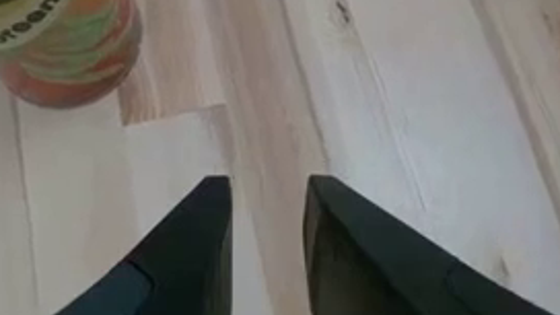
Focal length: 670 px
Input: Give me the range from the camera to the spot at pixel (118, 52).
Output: Looks like 0.262 m.
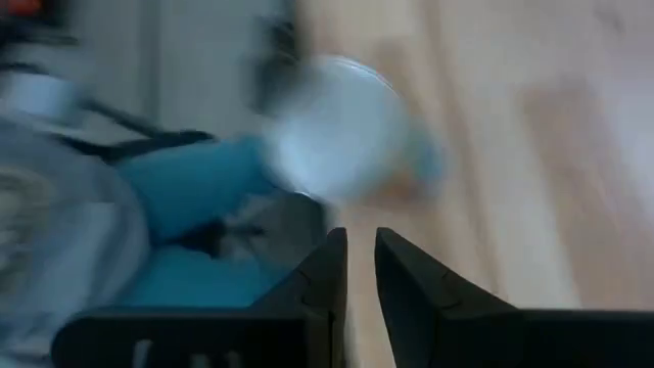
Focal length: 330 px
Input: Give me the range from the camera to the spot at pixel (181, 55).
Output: Looks like 1.287 m.
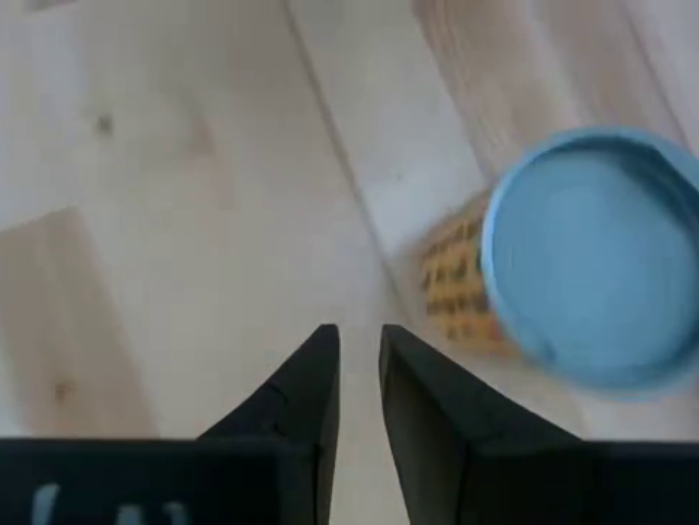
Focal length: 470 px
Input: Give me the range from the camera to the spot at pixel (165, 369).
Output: Looks like 0.154 m.
